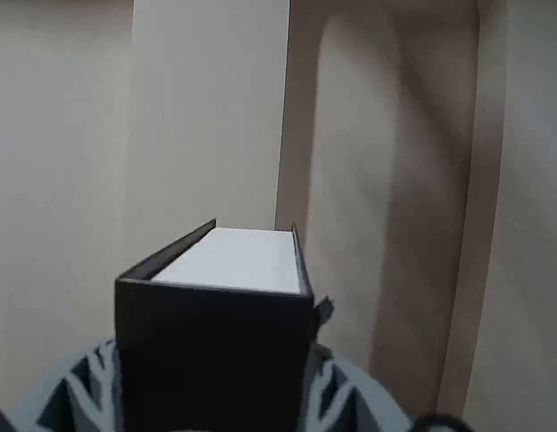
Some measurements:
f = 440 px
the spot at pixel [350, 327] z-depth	1.7 m
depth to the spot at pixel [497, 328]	1.6 m
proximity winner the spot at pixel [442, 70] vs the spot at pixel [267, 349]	the spot at pixel [267, 349]
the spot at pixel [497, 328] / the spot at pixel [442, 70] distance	1.0 m
